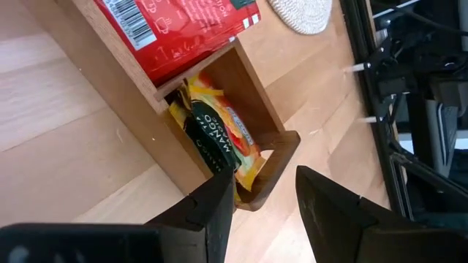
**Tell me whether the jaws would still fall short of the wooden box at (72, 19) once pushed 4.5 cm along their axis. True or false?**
false

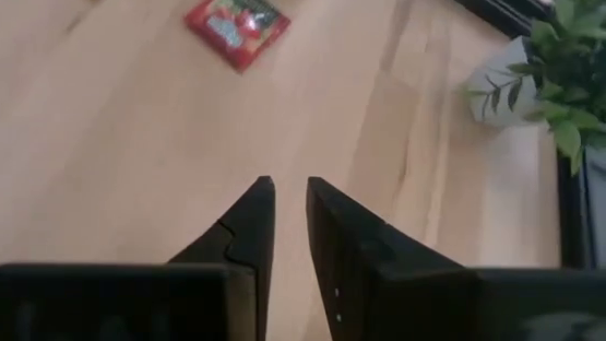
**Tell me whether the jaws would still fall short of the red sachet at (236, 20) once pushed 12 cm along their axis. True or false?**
true

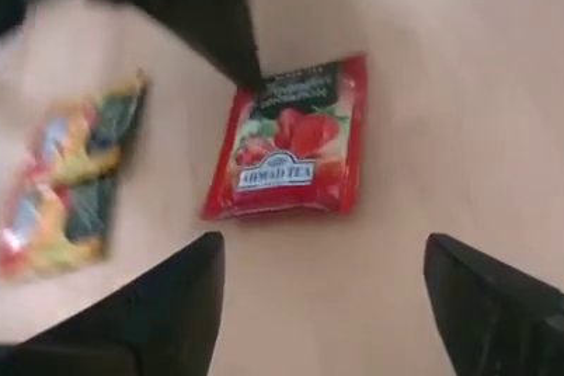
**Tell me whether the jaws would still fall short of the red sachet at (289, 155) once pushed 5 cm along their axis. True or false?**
true

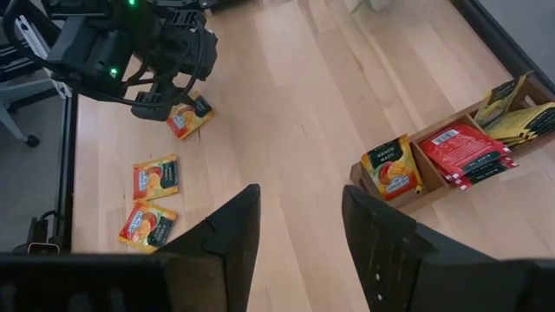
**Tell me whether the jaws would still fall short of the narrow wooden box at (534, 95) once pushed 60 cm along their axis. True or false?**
false

